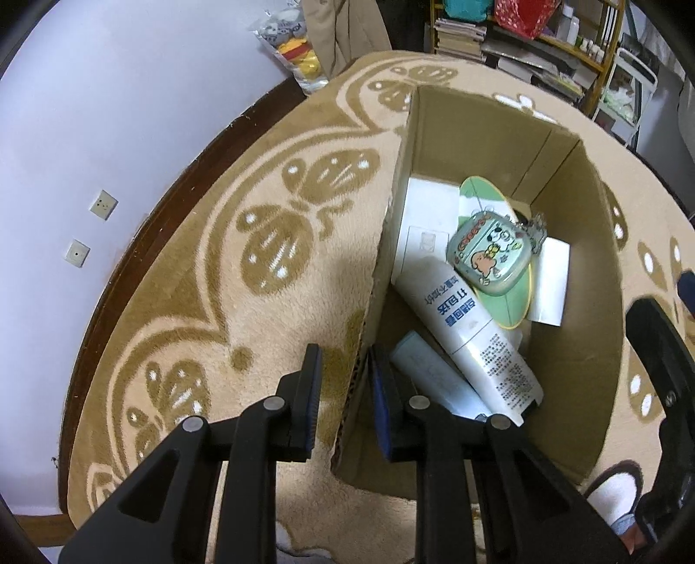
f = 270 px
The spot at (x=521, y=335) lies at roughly 0.17 m from the camera.
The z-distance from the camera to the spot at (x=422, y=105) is 0.16 m.
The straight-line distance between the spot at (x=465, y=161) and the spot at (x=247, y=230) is 0.23 m.
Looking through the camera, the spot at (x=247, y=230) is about 0.27 m away.
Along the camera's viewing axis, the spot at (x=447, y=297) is 0.17 m out.
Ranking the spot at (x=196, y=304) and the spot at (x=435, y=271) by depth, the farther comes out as the spot at (x=196, y=304).
